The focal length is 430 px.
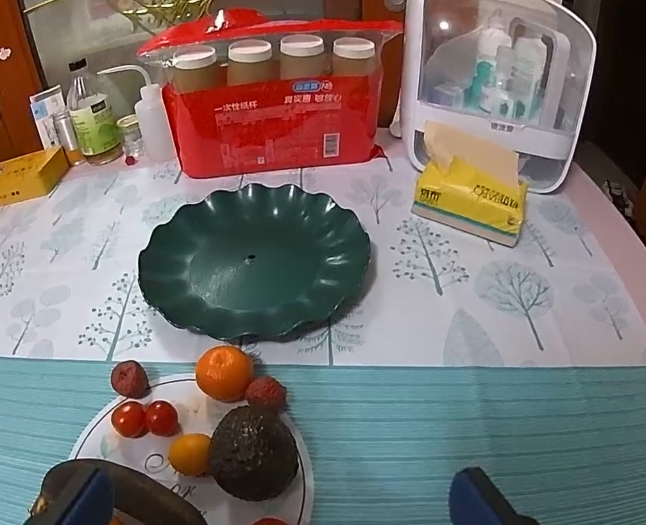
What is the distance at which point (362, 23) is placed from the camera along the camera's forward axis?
1.591 ft

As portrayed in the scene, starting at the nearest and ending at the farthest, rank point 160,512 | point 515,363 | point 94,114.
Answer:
point 160,512 → point 515,363 → point 94,114

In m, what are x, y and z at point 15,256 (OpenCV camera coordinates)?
(-0.423, -0.029, 0.481)

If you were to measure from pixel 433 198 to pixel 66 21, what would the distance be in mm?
700

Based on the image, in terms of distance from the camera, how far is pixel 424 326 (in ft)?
1.27

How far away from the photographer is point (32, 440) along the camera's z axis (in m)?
0.28

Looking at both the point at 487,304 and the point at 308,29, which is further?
the point at 308,29

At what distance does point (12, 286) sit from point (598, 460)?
0.67m

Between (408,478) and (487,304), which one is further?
(487,304)

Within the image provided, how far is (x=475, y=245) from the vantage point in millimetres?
480

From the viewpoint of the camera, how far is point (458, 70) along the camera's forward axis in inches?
22.72

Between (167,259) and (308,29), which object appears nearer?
(167,259)

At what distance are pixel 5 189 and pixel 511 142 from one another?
0.79m

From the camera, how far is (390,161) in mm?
632

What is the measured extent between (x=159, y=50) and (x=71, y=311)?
33.3 centimetres

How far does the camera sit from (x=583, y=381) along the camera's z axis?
0.34 meters

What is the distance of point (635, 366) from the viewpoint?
351mm

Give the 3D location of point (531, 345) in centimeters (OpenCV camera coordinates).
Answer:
(20.3, 7.0, 37.0)

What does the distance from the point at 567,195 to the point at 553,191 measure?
26mm

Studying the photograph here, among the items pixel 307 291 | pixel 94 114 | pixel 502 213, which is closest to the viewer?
pixel 307 291

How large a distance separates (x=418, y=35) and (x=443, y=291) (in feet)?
1.05

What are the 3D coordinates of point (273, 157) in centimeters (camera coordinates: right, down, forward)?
(-6.7, -14.9, 58.4)

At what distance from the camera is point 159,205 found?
0.54m
